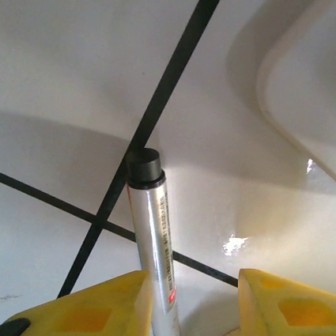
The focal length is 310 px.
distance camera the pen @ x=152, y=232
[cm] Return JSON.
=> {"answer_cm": 8.9}
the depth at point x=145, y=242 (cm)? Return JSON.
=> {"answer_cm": 9.2}
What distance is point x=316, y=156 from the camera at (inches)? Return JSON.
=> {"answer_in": 2.7}
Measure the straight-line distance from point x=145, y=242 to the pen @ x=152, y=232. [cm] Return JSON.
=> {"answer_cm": 0.5}
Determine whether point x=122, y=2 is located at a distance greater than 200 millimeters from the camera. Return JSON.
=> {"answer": false}
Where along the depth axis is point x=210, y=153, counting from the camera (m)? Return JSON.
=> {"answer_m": 0.085}
